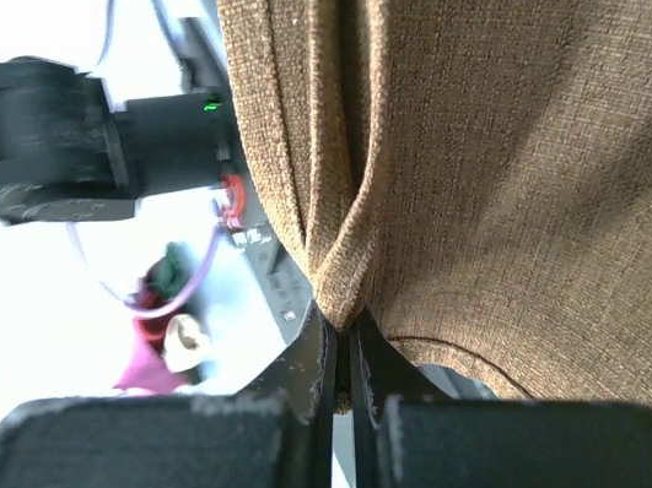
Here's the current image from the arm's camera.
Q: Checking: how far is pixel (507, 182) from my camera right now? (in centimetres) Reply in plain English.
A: Depth: 13.5 cm.
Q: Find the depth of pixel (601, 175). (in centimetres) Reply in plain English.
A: Looks like 12.0 cm.
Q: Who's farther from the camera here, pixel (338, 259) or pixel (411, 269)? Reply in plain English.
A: The more distant is pixel (411, 269).
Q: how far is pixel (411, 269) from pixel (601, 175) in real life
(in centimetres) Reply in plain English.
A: ~6.1 cm
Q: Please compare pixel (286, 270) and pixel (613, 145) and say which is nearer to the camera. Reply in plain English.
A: It looks like pixel (613, 145) is nearer.
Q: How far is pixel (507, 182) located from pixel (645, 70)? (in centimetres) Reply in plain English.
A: I get 4.3 cm.
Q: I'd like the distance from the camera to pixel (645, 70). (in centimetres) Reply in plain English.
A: Somewhere near 10.3 cm.
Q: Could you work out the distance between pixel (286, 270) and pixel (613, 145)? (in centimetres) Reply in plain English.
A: Roughly 21.7 cm.
